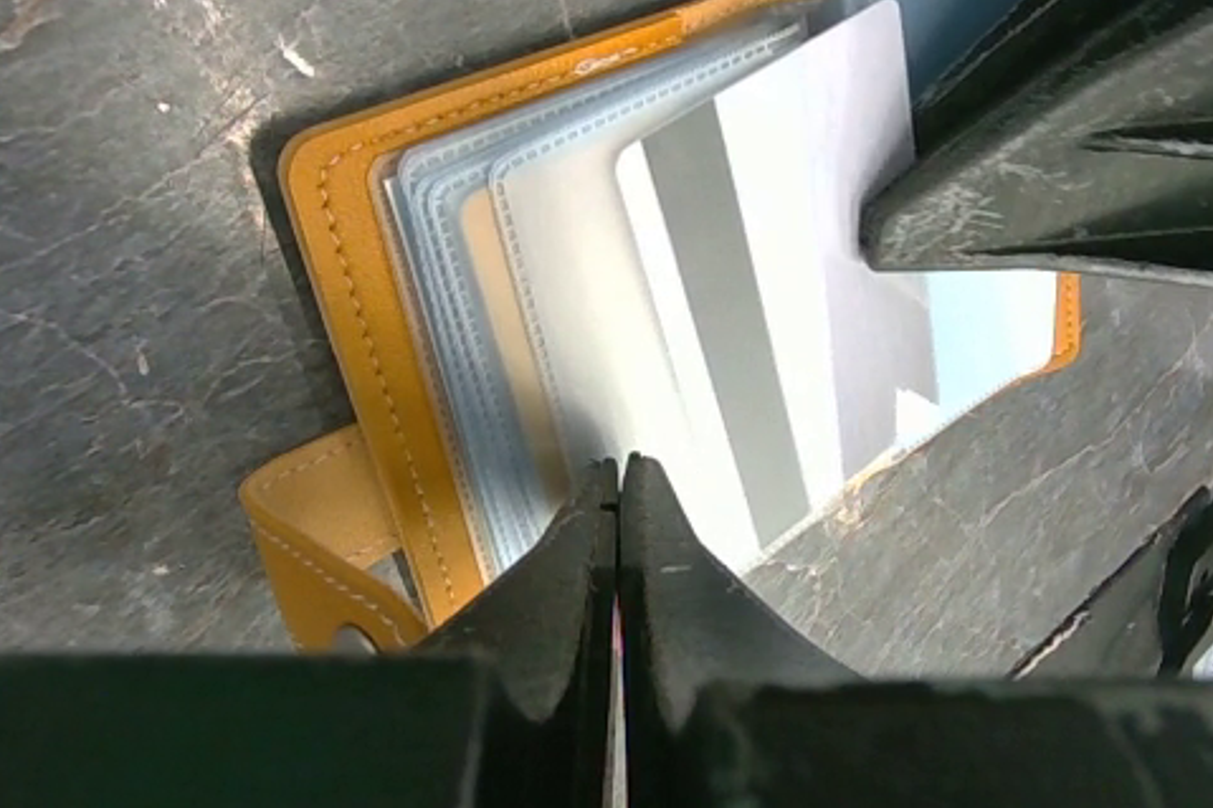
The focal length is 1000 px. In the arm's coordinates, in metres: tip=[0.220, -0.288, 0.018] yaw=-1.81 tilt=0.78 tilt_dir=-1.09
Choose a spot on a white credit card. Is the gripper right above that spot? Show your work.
White credit card: at (781, 277)
Where the gripper would land: (570, 455)
Offset right in the image: about 0.034 m
Offset up in the image: about 0.027 m
Image right, in the arm's axes = (cos(yaw), sin(yaw)) = (cos(-1.81), sin(-1.81)) = (-0.237, -0.972)
Image up, in the arm's axes = (-sin(yaw), cos(yaw)) = (0.972, -0.237)
Move = offset right * image right + offset up * image up = 0.034 * (-0.237, -0.972) + 0.027 * (0.972, -0.237) = (0.018, -0.039) m
New position = tip + move = (0.220, -0.288) + (0.018, -0.039) = (0.238, -0.327) m
Length of the move = sqrt(0.018^2 + (-0.039)^2) = 0.043 m
Lined up (within 0.02 m)? 0.043 >= 0.02, so no
